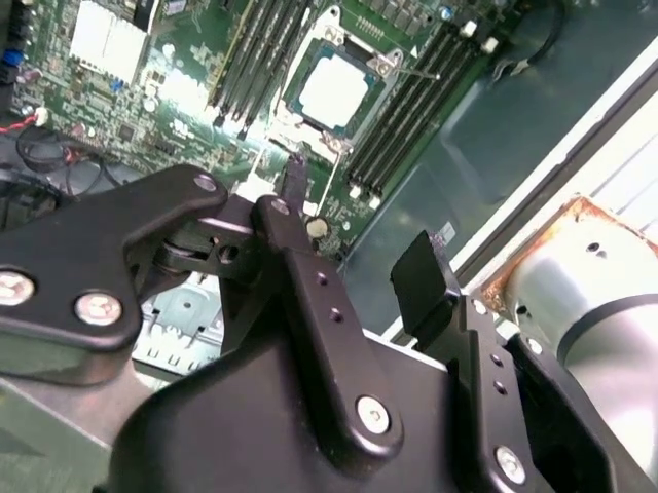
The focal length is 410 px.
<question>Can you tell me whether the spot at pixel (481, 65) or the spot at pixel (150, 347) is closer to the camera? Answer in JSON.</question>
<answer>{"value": "spot at pixel (481, 65)"}</answer>
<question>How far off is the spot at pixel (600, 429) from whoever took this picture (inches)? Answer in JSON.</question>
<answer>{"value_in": 3.6}</answer>
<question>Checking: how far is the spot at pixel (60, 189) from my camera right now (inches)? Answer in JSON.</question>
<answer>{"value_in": 12.4}</answer>
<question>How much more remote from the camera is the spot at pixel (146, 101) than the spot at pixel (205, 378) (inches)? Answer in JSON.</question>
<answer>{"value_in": 10.1}</answer>
